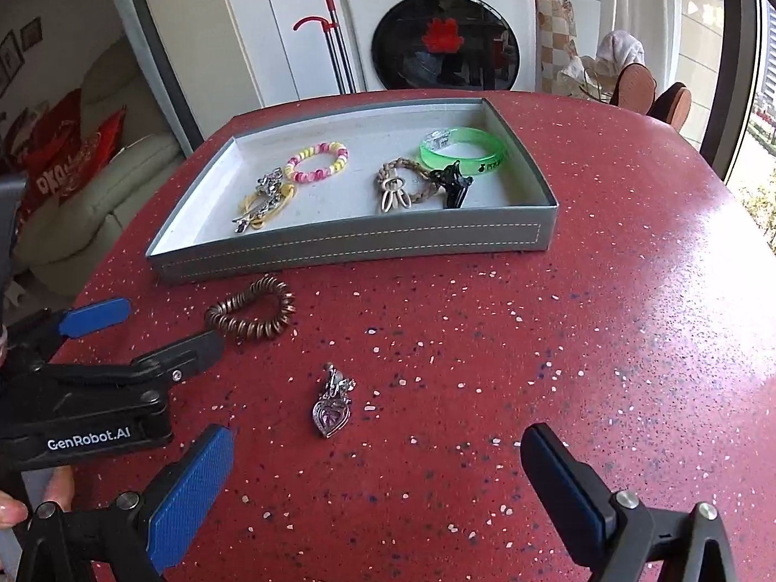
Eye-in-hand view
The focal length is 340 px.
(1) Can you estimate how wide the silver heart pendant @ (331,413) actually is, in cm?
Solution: 2.0 centimetres
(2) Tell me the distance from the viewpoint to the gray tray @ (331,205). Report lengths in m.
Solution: 0.253 metres
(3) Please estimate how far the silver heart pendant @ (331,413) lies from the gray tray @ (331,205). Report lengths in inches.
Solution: 6.6 inches
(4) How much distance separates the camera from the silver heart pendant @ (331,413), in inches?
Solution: 6.3 inches
